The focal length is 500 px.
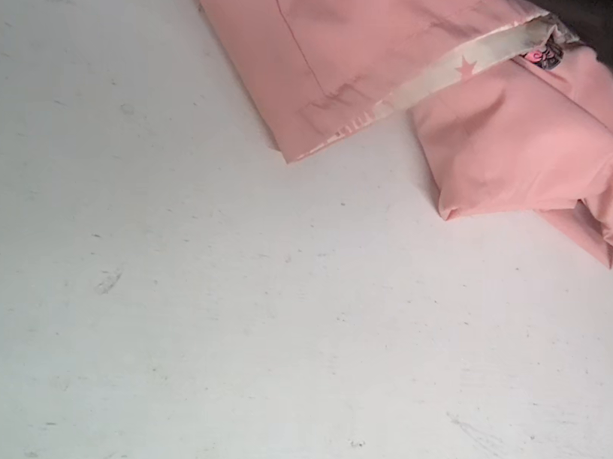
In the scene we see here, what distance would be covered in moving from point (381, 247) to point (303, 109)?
7.4cm

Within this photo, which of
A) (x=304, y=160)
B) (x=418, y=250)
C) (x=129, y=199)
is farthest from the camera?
(x=418, y=250)

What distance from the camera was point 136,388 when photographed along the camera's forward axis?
203 mm

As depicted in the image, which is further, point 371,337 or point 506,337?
point 506,337

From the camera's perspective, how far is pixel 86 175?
0.679ft

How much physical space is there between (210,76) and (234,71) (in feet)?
0.035

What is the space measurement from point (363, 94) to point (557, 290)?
18.9 cm

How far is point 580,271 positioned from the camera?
32.4 centimetres

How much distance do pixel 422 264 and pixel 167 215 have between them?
126 mm

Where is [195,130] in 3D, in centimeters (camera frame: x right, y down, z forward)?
(-4.2, -3.8, 22.6)

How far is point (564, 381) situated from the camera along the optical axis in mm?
302

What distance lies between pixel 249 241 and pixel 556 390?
216 mm

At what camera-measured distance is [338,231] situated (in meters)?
0.246

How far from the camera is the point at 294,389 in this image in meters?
0.227

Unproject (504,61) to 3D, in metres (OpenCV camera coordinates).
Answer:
(0.098, -0.078, 0.237)

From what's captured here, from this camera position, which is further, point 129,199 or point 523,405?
point 523,405

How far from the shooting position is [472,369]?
0.270m

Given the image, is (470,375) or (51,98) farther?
(470,375)

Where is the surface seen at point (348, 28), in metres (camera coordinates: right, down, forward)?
(0.020, -0.081, 0.223)

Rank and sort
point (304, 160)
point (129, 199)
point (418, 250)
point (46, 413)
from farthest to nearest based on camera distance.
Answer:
point (418, 250), point (304, 160), point (129, 199), point (46, 413)

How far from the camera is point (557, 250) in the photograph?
0.316 m

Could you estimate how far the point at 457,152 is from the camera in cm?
24.7

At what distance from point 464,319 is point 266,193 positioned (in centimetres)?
12.8
